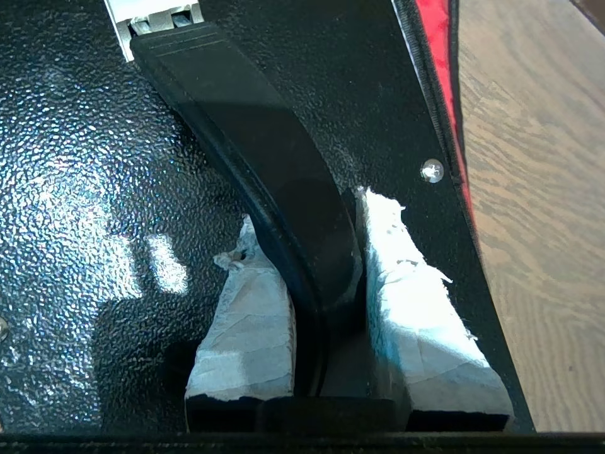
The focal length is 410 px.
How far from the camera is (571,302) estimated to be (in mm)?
455

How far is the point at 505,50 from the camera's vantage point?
0.411 meters

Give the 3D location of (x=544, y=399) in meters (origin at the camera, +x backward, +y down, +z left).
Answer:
(-0.455, 0.193, -0.270)

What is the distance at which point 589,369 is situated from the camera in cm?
46.6

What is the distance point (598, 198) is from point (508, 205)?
11.2cm

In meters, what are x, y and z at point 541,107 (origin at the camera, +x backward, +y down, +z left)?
(-0.425, -0.124, -0.247)

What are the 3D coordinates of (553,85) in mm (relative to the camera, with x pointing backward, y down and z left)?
(-425, -147, -260)

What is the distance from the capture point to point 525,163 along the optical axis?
42.7 centimetres

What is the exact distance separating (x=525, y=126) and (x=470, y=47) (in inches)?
3.93

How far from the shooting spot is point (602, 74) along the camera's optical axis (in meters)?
0.418

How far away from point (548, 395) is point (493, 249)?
184mm

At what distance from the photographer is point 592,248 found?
0.454m

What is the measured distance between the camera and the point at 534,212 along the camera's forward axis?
1.426 ft

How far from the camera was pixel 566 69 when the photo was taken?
424 mm

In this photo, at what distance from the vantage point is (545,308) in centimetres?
44.7

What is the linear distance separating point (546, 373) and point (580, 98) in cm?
30.1

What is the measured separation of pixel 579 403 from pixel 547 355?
7.5 centimetres
